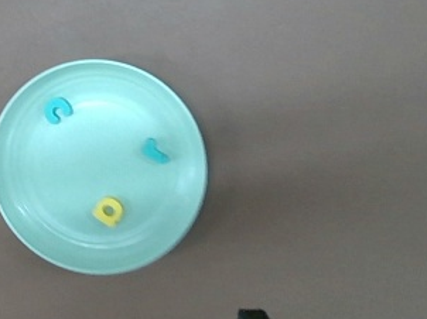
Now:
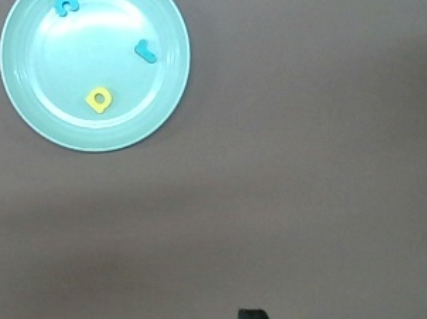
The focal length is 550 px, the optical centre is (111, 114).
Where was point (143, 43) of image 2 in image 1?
[150, 142]
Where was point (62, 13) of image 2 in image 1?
[55, 120]
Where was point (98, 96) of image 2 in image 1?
[106, 208]
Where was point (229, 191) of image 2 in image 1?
[272, 297]
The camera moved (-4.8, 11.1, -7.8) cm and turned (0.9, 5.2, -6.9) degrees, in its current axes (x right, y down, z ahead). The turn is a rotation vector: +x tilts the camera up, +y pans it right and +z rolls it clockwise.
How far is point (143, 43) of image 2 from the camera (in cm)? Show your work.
In image 1: (150, 142)
Lens distortion: small
Without the rotation = (150, 142) rotated by (-0.9, -5.2, 6.9) degrees = (96, 152)
Parallax in y = 152 - 43 = 109 px
Pixels from centre = 152 - 114 = 38 px
Depth = (focal length × move down - pixels from centre × move ahead) / parallax = (550 × 11.1 - 38 × (-7.8)) / 109 = (6105 - (-296.4)) / 109 = 6401.4 / 109 = 58.7 cm
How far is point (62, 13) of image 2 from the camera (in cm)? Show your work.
In image 1: (55, 120)
Lens distortion: small
Without the rotation = (55, 120) rotated by (-0.9, -5.2, 6.9) degrees = (3, 119)
Parallax in y = 119 - 13 = 106 px
Pixels from centre = 119 - 114 = 5 px
Depth = (focal length × move down - pixels from centre × move ahead) / parallax = (550 × 11.1 - 5 × (-7.8)) / 106 = (6105 - (-39)) / 106 = 6144 / 106 = 58.0 cm
